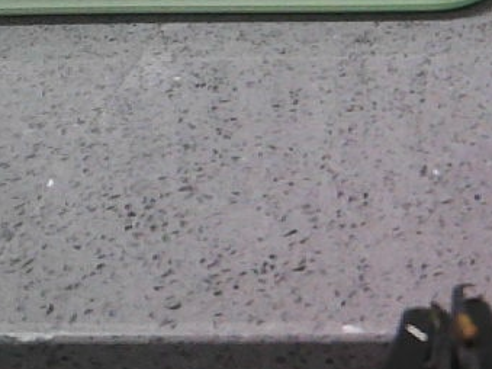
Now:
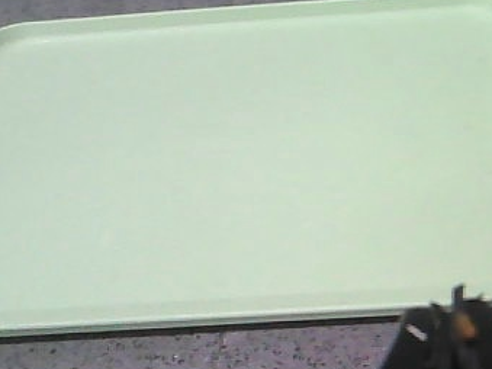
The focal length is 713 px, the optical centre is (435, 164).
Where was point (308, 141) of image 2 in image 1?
out of view
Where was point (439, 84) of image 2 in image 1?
out of view
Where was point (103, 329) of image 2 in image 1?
[30, 9]
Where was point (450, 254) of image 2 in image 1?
out of view
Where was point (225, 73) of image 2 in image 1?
out of view
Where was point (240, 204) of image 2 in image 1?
out of view
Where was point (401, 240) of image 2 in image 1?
out of view
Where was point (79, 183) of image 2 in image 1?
out of view
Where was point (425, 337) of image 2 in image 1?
on the gripper
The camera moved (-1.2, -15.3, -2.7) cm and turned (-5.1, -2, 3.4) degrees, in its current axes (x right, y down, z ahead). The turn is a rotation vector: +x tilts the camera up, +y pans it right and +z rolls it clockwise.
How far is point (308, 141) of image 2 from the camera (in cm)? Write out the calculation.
In image 1: out of view, so can't triangulate
Estimated depth ≈ 40.8 cm
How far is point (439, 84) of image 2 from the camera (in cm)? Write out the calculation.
In image 1: out of view, so can't triangulate
Estimated depth ≈ 43.8 cm
